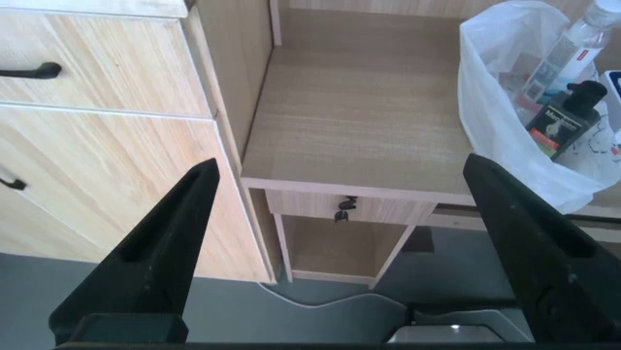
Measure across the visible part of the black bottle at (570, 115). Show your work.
Physical span ~ 6.2 cm
Opposite edges: (553, 96), (584, 131)
Span in pixels = sqrt((584 - 553)**2 + (131 - 96)**2) = 47 px
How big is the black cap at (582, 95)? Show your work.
Physical span ~ 4.2 cm
Opposite edges: (569, 83), (594, 105)
Span in pixels = sqrt((594 - 569)**2 + (105 - 83)**2) = 33 px
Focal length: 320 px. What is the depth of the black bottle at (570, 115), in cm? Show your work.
Distance from the camera = focal length * physical span / span in pixels = 320 * 6.2 / 47 = 42.2 cm
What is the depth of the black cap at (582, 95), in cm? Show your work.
Distance from the camera = focal length * physical span / span in pixels = 320 * 4.2 / 33 = 40.7 cm
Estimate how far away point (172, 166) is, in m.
0.487
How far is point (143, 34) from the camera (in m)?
0.299
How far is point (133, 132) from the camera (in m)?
0.427
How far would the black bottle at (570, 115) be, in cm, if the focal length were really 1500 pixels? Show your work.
Distance from the camera = focal length * physical span / span in pixels = 1500 * 6.2 / 47 = 197.9 cm
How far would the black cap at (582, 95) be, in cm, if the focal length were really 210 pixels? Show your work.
Distance from the camera = focal length * physical span / span in pixels = 210 * 4.2 / 33 = 26.7 cm
